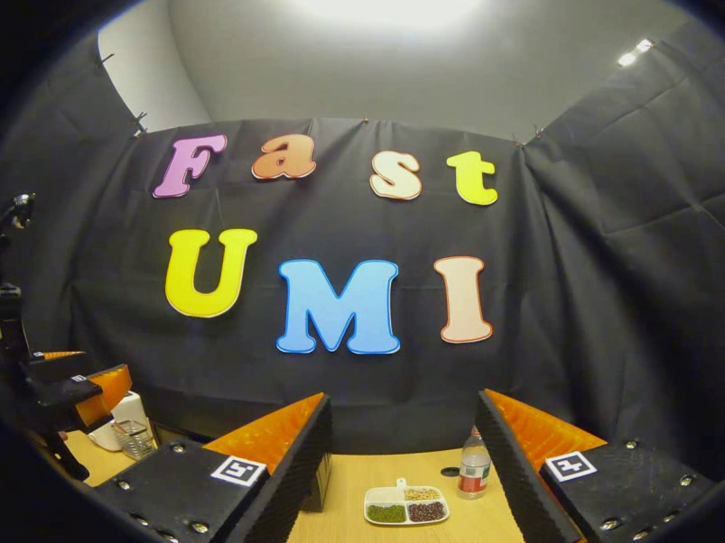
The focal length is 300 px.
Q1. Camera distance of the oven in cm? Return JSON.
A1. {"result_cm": null}

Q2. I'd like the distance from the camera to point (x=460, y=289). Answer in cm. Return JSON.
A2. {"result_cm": 80.4}

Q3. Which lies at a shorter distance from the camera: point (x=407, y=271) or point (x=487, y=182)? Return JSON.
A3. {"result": "point (x=407, y=271)"}

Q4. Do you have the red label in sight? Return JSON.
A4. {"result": true}

